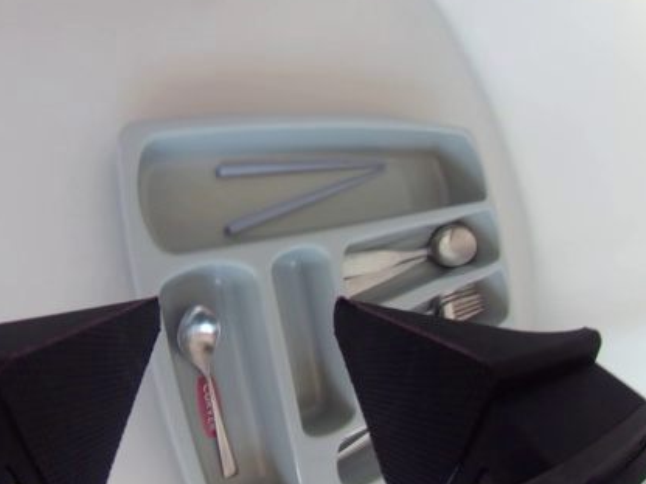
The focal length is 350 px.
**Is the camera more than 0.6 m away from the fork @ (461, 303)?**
no

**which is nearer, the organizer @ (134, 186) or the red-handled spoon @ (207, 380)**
the organizer

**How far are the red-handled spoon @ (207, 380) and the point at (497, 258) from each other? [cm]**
30.6 cm

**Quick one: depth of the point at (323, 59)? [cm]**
33.0 cm

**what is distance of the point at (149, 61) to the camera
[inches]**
8.6 in

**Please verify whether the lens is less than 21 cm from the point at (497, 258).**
no

